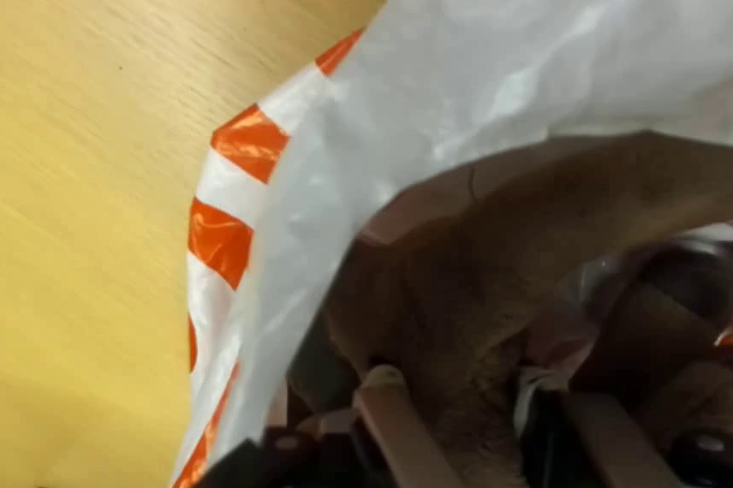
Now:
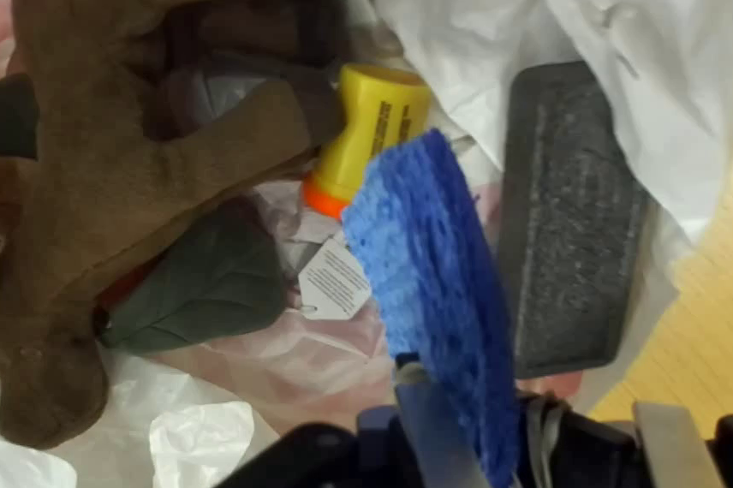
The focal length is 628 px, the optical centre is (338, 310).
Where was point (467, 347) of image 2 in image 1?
moved
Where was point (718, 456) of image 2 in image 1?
on the gripper
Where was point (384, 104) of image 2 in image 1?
out of view
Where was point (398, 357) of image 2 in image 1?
moved
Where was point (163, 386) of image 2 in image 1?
out of view
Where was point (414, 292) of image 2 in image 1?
out of view
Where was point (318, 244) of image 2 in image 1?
out of view
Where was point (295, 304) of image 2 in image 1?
out of view
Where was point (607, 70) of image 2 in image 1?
out of view
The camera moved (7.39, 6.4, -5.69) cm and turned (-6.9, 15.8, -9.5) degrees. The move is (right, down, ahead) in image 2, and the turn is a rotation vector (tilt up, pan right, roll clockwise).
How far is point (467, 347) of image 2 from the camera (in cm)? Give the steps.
In image 1: it moved, so can't triangulate
Depth by eye ≈ 14.2 cm
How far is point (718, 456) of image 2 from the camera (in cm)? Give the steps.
In image 1: it moves with the camera, so can't triangulate
Depth by eye ≈ 11.8 cm
